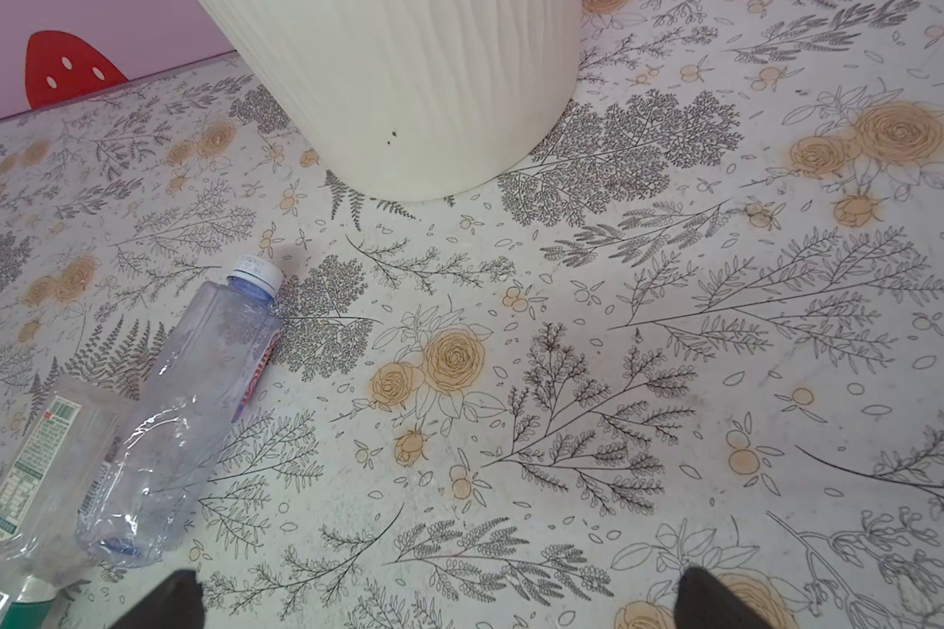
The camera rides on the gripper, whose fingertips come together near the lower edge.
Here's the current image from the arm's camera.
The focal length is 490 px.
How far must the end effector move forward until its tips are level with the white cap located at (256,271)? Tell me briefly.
24.0 centimetres in the pointing direction.

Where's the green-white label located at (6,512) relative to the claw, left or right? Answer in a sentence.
That's left.

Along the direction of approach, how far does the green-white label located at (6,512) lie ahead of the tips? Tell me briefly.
13.9 centimetres along the approach axis.

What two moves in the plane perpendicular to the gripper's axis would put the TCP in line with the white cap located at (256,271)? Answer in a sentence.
You'd move 11.6 centimetres left and 2.8 centimetres down.

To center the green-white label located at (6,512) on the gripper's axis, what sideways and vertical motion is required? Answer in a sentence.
It's 24.0 centimetres left and 12.3 centimetres down.

